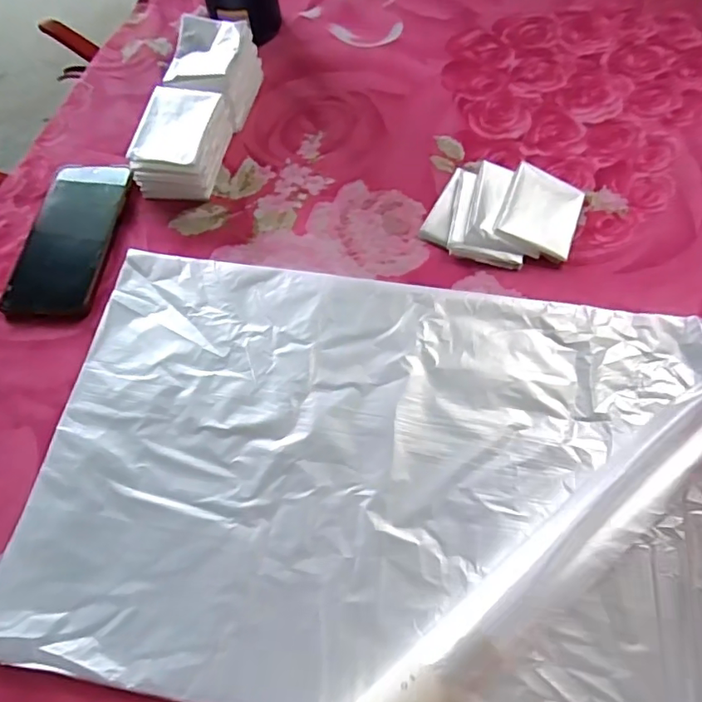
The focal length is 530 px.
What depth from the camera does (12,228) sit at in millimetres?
499

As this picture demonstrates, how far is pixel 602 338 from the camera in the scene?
39.9 centimetres

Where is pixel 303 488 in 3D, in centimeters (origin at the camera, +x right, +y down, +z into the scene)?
(-3.2, 9.3, 36.2)

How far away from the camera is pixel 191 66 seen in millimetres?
502

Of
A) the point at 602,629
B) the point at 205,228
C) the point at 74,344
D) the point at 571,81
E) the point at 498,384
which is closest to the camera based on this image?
the point at 602,629

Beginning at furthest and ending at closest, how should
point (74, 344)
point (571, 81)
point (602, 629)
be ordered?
point (571, 81)
point (74, 344)
point (602, 629)

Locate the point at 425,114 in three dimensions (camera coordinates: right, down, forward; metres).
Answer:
(0.073, -0.229, 0.521)

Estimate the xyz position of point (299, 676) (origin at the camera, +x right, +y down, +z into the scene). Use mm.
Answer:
(-30, 191, 309)

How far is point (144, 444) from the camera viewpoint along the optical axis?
0.386 metres

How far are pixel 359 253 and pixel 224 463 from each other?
0.666ft

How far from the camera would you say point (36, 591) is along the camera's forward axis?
0.340 m

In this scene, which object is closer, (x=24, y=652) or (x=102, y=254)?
(x=24, y=652)

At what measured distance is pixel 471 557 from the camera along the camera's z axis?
335 mm

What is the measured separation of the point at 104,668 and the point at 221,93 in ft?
1.472

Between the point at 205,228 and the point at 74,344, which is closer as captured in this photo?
the point at 74,344

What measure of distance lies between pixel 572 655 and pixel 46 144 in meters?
0.631

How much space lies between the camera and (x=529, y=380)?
38.8 centimetres

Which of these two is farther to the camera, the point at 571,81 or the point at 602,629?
the point at 571,81

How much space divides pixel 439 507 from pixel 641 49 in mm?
515

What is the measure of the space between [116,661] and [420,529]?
202mm

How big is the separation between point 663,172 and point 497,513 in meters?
0.348

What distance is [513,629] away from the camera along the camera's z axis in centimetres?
29.0

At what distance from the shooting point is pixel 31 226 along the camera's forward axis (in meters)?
0.488
